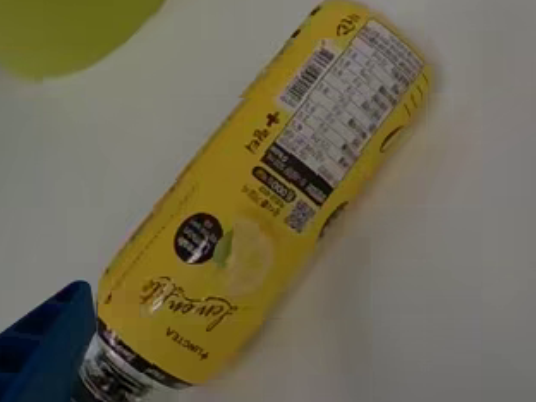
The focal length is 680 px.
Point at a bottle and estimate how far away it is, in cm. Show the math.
Position in the image: (232, 232)
Edge pixels: (172, 189), (290, 281)
Span in the image = √((290 - 172)² + (281 - 189)²) = 150 px
Real span ≈ 6.0 cm
Distance = focal length × real span / span in the image = 680 × 6.0 / 150 = 27.2 cm
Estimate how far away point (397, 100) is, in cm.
27.8
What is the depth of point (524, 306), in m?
0.252
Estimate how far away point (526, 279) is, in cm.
25.7
